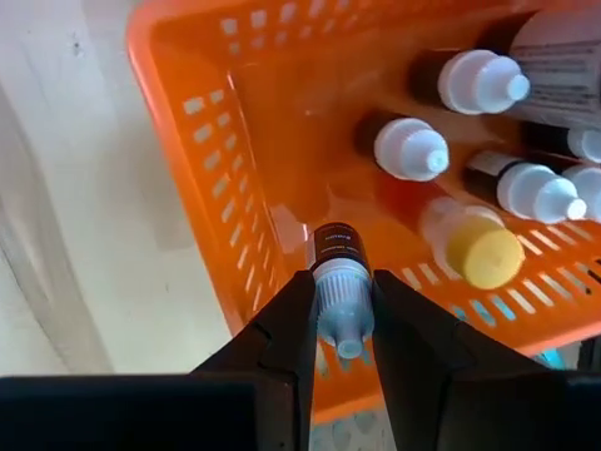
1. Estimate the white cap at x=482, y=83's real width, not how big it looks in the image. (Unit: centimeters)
1.6 cm
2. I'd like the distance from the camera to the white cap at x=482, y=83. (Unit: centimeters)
10.4 cm
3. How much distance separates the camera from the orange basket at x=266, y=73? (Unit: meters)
0.135 m
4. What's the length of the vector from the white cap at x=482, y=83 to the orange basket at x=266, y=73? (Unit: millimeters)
68 mm
